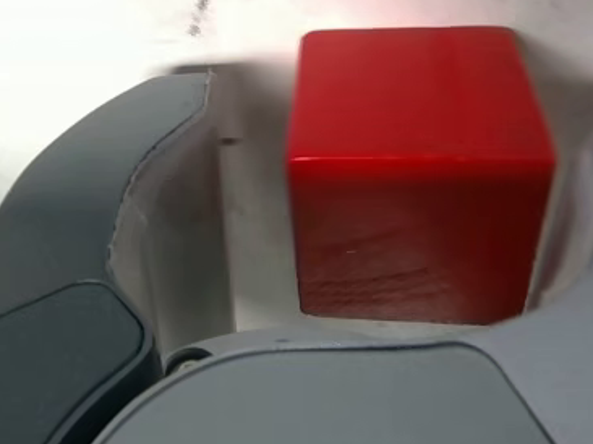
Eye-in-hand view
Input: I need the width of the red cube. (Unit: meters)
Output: 0.037m
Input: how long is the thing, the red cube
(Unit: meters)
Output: 0.054m
